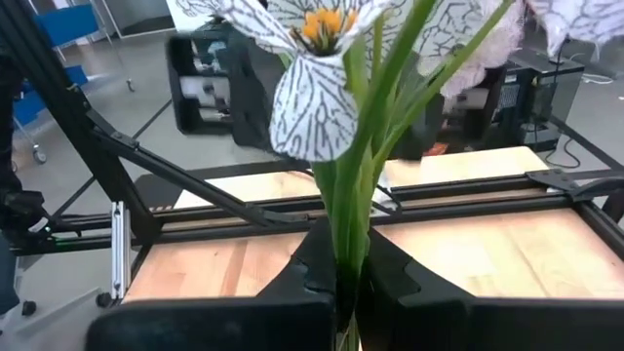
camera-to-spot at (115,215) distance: 20.0 in
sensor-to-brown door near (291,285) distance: not visible
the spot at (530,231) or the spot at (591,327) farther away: the spot at (530,231)
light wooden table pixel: (487,243)
